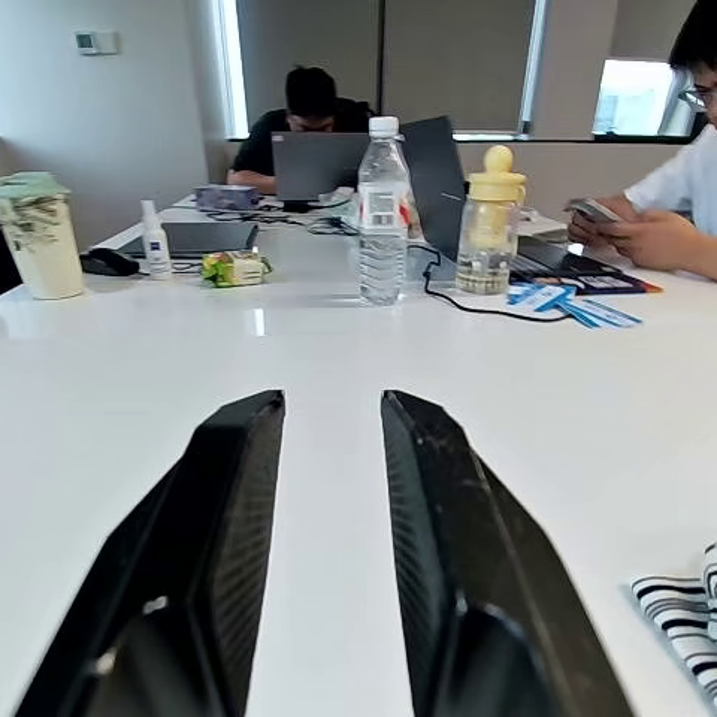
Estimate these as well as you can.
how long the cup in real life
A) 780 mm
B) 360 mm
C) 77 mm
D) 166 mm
D
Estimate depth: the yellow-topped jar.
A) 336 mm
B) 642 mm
B
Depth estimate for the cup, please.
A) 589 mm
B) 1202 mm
A
